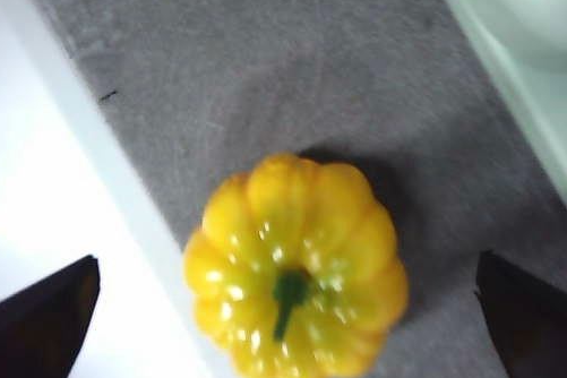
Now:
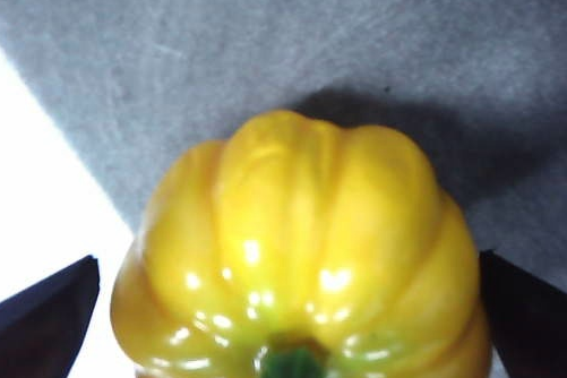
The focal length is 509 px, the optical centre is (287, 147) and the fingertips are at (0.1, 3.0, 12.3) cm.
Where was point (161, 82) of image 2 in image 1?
[209, 145]
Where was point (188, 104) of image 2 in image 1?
[225, 159]
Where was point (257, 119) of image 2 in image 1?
[271, 156]
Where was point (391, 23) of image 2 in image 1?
[347, 109]
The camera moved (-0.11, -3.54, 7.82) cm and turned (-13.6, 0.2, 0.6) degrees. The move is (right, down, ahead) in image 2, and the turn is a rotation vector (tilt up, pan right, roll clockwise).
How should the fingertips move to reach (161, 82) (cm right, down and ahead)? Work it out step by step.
Match in image 1: (209, 145)
Lens distortion: small
With the camera's turn undone = (209, 145) rotated by (13.6, -0.2, -0.6) degrees = (204, 23)
Shift in y = 23 - 82 = -59 px
Pixels from centre = 23 - 147 = -124 px
Depth = (focal length × move down - pixels from centre × move ahead) / shift = (509 × (-3.54) - (-124) × 7.82) / (-59) = (-1801.86 - (-969.68)) / (-59) = -832.18 / (-59) = 14.1 cm
Right of the camera = (x - centre x) × depth / focal length = (161 - 287) × 14.1 / 509 = -3.5 cm
Down from the camera = (y - centre y) × depth / focal length = (82 - 147) × 14.1 / 509 = -1.8 cm
Offset = (right, down, depth) - fingertips = (-3.5, -1.8, 14.1) - (0.1, 3.0, 12.3) = (-3.6, -4.8, 1.8) cm
Is that point where the fingertips would close? no
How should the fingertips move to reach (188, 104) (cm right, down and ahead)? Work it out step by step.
Match in image 1: (225, 159)
Lens distortion: small
With the camera's turn undone = (225, 159) rotated by (13.6, -0.2, -0.6) degrees = (221, 37)
Shift in y = 37 - 104 = -67 px
Pixels from centre = 37 - 147 = -110 px
Depth = (focal length × move down - pixels from centre × move ahead) / shift = (509 × (-3.54) - (-110) × 7.82) / (-67) = (-1801.86 - (-860.2)) / (-67) = -941.66 / (-67) = 14.1 cm
Right of the camera = (x - centre x) × depth / focal length = (188 - 287) × 14.1 / 509 = -2.7 cm
Down from the camera = (y - centre y) × depth / focal length = (104 - 147) × 14.1 / 509 = -1.2 cm
Offset = (right, down, depth) - fingertips = (-2.7, -1.2, 14.1) - (0.1, 3.0, 12.3) = (-2.8, -4.2, 1.8) cm
Is that point where the fingertips would close? no
